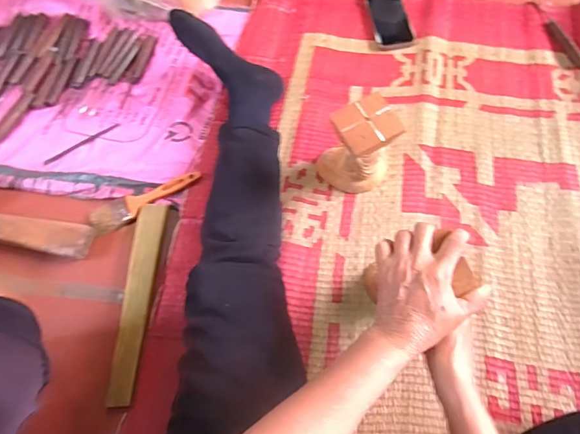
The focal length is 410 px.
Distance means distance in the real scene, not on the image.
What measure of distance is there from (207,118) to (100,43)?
0.935ft

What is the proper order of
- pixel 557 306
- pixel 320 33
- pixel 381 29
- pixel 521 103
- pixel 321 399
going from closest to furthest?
1. pixel 321 399
2. pixel 557 306
3. pixel 521 103
4. pixel 320 33
5. pixel 381 29

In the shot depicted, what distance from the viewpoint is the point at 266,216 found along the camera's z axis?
0.591 meters

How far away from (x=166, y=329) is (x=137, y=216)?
0.600 feet

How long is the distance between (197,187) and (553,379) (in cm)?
59.2

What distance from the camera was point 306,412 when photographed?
352 millimetres

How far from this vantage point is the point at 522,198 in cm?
61.4

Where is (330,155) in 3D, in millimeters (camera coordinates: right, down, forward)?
(65, -97, 631)

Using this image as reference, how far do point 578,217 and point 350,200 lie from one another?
0.356 meters

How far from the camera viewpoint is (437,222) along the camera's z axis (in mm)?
619

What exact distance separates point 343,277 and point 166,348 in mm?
264

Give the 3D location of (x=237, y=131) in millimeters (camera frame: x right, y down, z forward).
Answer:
(-78, -134, 642)

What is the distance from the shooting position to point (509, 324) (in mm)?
554

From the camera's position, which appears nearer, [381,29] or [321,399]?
[321,399]

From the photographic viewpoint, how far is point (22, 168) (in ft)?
2.461

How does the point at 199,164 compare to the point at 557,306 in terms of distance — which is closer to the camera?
the point at 557,306

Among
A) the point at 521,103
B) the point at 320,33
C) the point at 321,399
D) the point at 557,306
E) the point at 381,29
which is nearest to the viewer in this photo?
the point at 321,399

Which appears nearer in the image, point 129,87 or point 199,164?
point 199,164

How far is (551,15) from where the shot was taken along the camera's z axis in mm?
713

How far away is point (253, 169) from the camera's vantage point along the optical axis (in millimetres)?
618

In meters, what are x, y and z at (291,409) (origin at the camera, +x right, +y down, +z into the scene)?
(0.003, 0.161, 0.359)

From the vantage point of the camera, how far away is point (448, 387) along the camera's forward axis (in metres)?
0.396

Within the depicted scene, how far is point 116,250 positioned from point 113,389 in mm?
200
